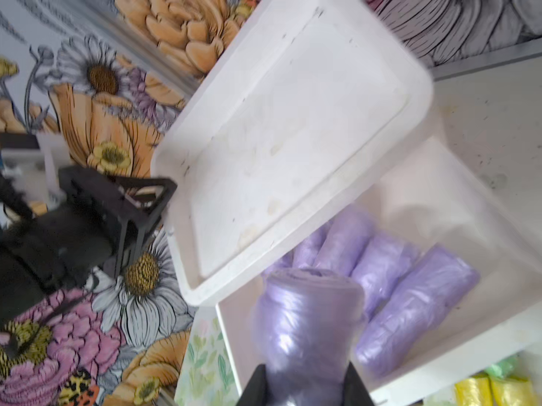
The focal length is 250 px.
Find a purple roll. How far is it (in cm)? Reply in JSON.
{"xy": [440, 278], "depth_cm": 18.1}
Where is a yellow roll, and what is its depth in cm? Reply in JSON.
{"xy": [472, 390], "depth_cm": 27.5}
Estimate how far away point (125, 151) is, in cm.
54.6
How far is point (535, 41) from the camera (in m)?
0.349
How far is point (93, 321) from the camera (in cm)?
52.7
